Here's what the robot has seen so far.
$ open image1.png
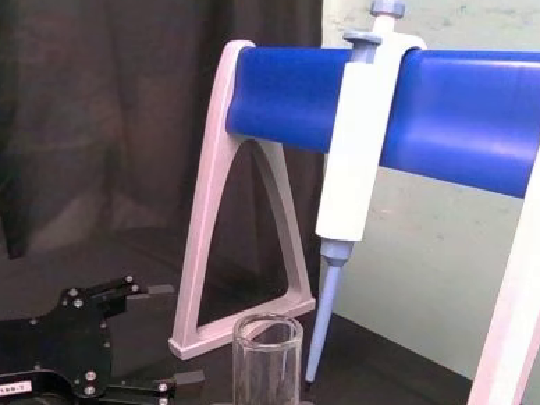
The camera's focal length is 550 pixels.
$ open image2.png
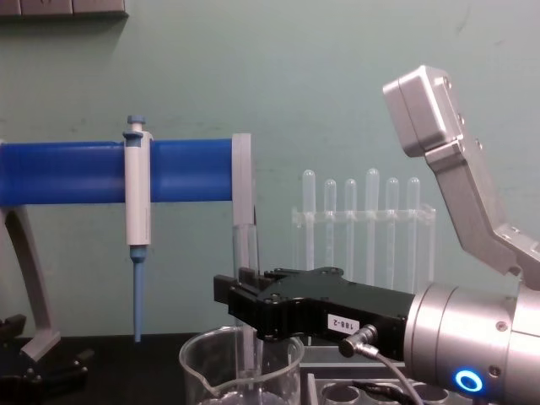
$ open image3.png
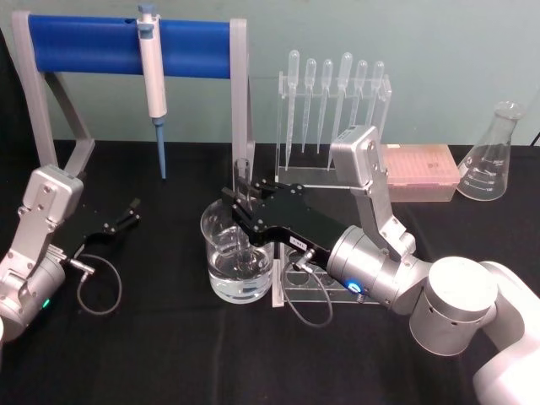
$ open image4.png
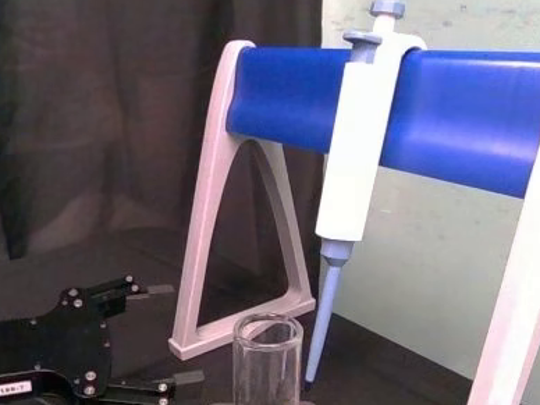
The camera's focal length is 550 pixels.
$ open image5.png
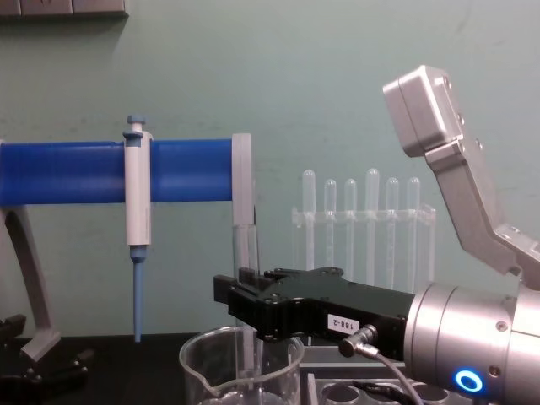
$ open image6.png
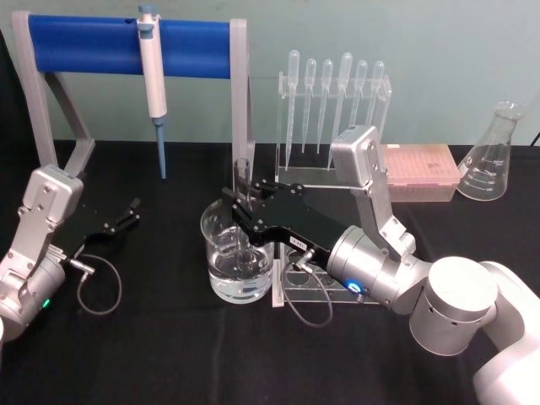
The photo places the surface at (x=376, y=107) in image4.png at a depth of 323 millimetres.
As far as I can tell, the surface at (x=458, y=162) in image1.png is 305 millimetres from the camera.
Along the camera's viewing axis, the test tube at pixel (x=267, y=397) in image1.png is 140 millimetres out.
